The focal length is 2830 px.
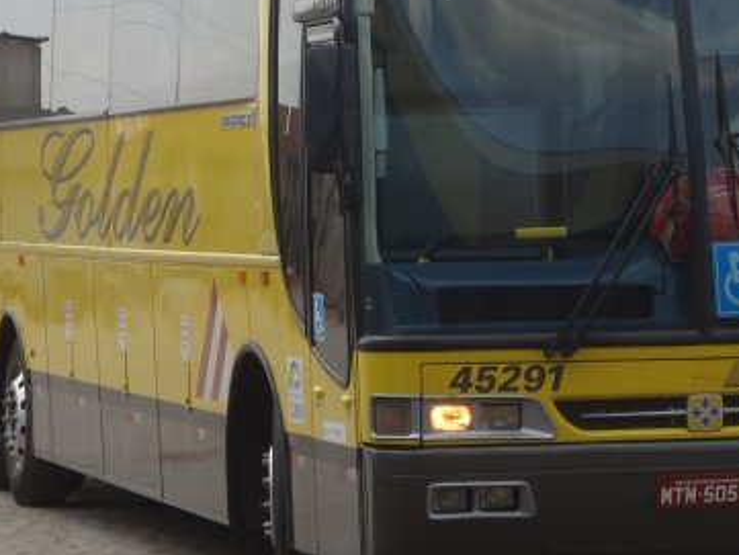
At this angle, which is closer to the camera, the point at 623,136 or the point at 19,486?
the point at 623,136

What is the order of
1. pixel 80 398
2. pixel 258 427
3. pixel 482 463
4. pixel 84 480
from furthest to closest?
pixel 84 480, pixel 80 398, pixel 258 427, pixel 482 463

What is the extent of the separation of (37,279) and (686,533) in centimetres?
701

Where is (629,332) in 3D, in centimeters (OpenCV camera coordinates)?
(92, 20, 1005)

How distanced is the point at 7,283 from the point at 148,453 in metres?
3.53

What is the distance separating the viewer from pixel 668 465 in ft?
32.8

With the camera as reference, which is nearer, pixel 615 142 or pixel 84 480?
pixel 615 142

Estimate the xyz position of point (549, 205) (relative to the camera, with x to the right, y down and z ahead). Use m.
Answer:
(0.64, -0.26, 10.09)

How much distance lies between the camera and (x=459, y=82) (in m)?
10.2

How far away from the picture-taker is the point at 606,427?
10.1 metres

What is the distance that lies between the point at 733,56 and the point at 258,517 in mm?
3123

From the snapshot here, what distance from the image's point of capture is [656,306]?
33.1ft

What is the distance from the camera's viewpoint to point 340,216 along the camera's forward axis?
10246mm

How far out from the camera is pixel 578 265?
10065mm

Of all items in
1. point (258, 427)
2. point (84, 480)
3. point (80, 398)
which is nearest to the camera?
point (258, 427)

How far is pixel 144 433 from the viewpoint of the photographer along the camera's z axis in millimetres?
13943

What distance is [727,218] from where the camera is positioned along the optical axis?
399 inches

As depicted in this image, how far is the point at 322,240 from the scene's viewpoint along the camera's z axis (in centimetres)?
1055

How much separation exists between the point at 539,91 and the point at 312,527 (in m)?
1.94

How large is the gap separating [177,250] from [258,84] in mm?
1692

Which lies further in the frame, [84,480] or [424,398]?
[84,480]

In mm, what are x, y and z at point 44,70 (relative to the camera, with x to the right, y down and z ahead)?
(-1861, -1183, 16213)

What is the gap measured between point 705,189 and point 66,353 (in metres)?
6.24
